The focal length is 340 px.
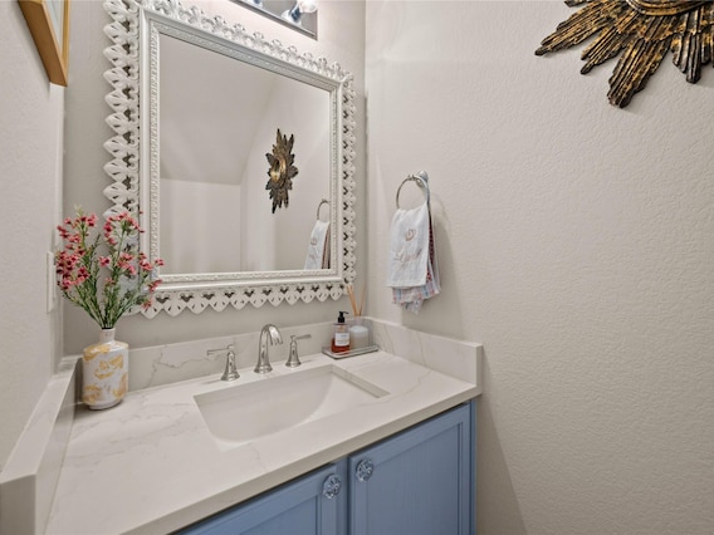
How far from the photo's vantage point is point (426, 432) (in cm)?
89

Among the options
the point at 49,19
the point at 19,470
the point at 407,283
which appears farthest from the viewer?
the point at 407,283

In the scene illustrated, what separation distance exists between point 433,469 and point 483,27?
4.20 ft

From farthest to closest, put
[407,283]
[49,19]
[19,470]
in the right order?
[407,283] > [49,19] > [19,470]

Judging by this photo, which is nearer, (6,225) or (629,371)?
(6,225)

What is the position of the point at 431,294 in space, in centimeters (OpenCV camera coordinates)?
(24, 9, 110)

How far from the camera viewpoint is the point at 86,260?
83 centimetres

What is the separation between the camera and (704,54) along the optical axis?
0.64m

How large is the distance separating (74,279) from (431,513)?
1.05 metres

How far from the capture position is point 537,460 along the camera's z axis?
2.99 feet

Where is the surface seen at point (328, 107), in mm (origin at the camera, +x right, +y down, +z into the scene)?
(-113, -645, 1366)

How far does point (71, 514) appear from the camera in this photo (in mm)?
522

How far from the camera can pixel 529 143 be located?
0.91 meters

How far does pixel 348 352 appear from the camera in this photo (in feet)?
4.26

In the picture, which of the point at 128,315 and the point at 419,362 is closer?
the point at 128,315

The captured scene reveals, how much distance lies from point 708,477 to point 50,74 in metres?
1.51

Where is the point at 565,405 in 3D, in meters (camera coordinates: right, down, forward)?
(0.53, 0.35, 0.85)

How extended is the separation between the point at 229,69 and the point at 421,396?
1.20 m

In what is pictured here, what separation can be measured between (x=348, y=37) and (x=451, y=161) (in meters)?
0.78

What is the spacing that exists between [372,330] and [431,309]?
0.32m

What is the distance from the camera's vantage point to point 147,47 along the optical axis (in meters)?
0.97

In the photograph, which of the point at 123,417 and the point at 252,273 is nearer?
the point at 123,417

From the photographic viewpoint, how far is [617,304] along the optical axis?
2.50 ft
